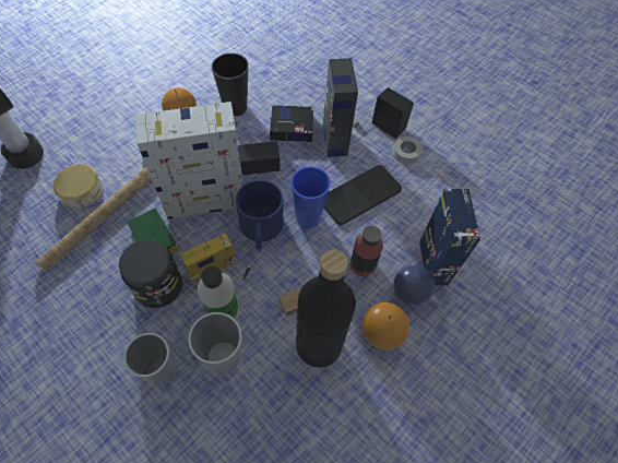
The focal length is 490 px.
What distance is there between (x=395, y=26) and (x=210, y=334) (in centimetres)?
87.6

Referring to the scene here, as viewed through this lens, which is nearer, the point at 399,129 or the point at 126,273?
the point at 126,273

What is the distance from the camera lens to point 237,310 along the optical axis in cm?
79.5

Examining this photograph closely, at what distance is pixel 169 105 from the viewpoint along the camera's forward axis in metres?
0.978

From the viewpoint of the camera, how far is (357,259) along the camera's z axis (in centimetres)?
82.0

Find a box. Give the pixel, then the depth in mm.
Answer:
(209, 257), 798 mm

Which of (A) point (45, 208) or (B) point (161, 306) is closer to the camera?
(B) point (161, 306)

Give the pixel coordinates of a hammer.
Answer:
(93, 221)

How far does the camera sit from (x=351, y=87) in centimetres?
85.6

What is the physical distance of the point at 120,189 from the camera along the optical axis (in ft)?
2.976

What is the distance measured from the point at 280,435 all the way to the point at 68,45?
1010 millimetres

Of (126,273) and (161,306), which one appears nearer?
(126,273)

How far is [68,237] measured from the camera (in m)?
0.849

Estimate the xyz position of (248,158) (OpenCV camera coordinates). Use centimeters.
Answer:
(-11.7, -13.8, 93.3)

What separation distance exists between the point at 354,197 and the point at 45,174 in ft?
2.022

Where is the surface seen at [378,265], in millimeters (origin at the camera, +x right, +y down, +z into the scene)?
(123, 62, 873)

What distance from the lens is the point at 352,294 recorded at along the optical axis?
0.626m

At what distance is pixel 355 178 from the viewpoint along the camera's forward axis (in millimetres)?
960

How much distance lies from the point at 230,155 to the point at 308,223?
193 mm

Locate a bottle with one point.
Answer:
[217, 293]
